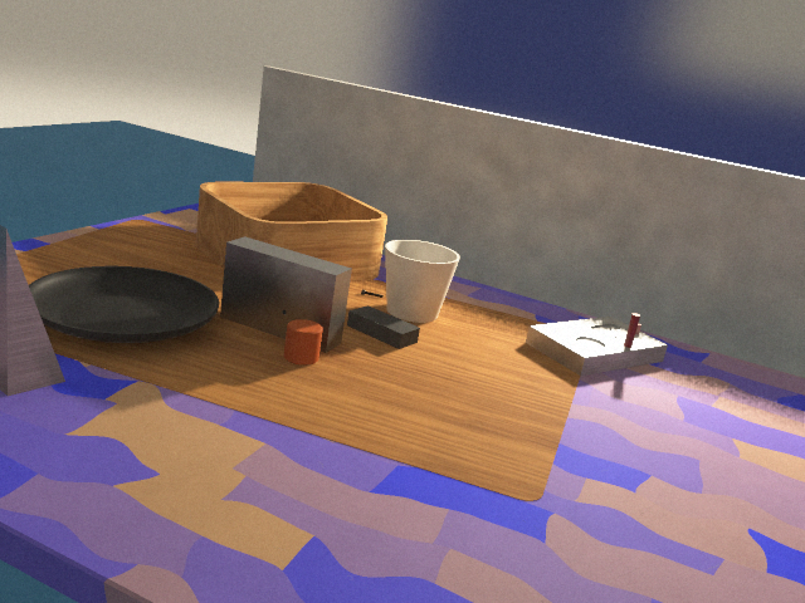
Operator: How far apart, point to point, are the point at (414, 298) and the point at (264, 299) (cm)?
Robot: 18.5 centimetres
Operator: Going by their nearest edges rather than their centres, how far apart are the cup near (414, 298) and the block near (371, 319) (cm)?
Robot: 3.6 centimetres
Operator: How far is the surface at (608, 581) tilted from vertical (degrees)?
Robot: 90 deg
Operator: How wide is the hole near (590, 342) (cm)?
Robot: 3.3 centimetres
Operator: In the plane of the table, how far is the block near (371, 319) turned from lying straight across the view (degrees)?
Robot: 38 deg
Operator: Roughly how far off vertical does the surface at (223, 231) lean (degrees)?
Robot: 0 deg
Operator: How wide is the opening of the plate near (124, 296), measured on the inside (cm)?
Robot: 18.5 centimetres
